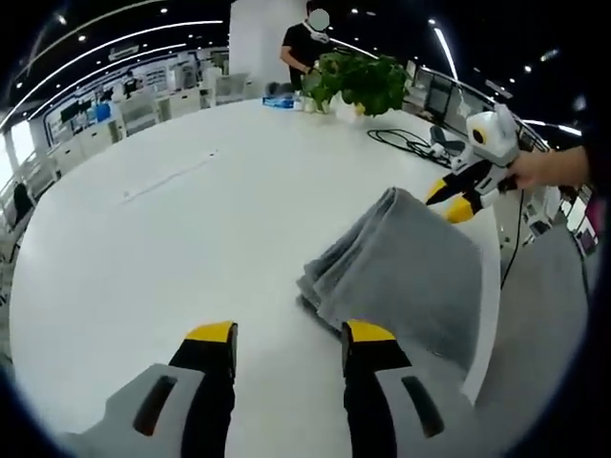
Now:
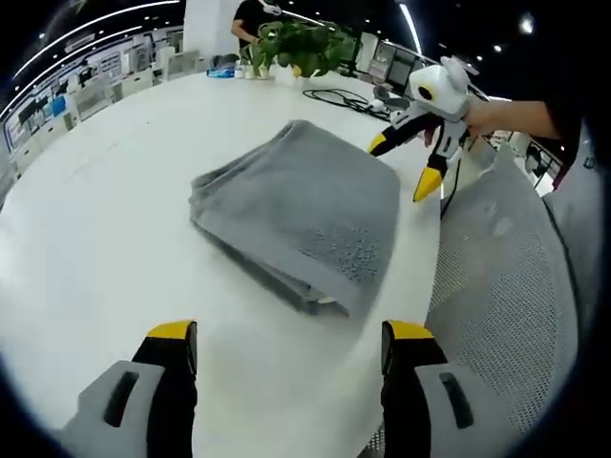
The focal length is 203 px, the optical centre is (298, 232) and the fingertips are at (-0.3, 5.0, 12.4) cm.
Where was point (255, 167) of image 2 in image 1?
[369, 248]
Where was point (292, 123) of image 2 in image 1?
[393, 195]
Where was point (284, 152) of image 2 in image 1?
[392, 229]
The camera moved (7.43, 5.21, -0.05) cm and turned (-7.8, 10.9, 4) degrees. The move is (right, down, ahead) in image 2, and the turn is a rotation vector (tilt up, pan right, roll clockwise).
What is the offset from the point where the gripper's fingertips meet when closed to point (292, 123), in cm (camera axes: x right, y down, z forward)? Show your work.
Same point in image 1: (393, 195)
Lens distortion: too large to triangulate
Depth by eye ≈ 22.9 cm
Right of the camera ≈ -0.7 cm
Down from the camera ≈ -13.6 cm
Offset = (right, down, depth) - fingertips = (-0.7, -13.6, 22.9) - (-0.3, 5.0, 12.4) = (-0.4, -18.6, 10.5) cm
Is that point where the fingertips would close? no
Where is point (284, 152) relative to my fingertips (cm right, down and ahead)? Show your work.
Same point in image 1: (392, 229)
Lens distortion: too large to triangulate
Depth by eye ≈ 20.6 cm
Right of the camera ≈ -1.6 cm
Down from the camera ≈ -8.6 cm
Offset = (right, down, depth) - fingertips = (-1.6, -8.6, 20.6) - (-0.3, 5.0, 12.4) = (-1.3, -13.6, 8.2) cm
Is that point where the fingertips would close? no
